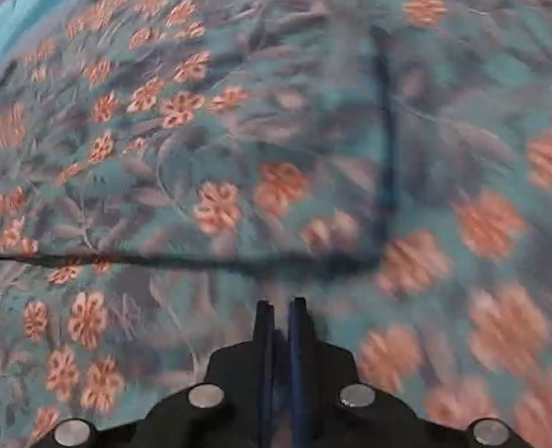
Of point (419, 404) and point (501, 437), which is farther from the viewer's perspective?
point (419, 404)

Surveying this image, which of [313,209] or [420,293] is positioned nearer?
[420,293]

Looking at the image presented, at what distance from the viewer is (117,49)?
21.8cm

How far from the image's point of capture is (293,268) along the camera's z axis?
11.6cm

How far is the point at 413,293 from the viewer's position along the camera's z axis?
9.9 centimetres

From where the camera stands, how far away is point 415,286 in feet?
0.328

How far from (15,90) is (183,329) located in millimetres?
253

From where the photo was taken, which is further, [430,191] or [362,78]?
[362,78]

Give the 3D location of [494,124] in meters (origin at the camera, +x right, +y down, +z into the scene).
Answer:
(0.061, -0.027, 0.107)

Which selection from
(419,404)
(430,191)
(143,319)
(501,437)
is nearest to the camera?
(501,437)

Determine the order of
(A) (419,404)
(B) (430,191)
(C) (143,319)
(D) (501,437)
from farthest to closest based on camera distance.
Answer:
(C) (143,319) > (B) (430,191) > (A) (419,404) > (D) (501,437)

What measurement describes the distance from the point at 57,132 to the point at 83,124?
0.071ft

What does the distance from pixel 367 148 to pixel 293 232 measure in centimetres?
3.3

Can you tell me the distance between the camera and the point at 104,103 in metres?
0.194

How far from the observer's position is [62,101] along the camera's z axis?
0.715 ft

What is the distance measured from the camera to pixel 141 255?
0.141 metres

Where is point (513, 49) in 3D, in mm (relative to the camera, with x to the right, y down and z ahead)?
(76, -55, 113)

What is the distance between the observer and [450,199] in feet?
0.344

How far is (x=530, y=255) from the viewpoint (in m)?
0.089

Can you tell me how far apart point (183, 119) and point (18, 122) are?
152 millimetres

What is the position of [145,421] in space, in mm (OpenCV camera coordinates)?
(-24, 37, 71)

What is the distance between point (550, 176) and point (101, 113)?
0.187 m

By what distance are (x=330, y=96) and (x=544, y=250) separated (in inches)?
3.26
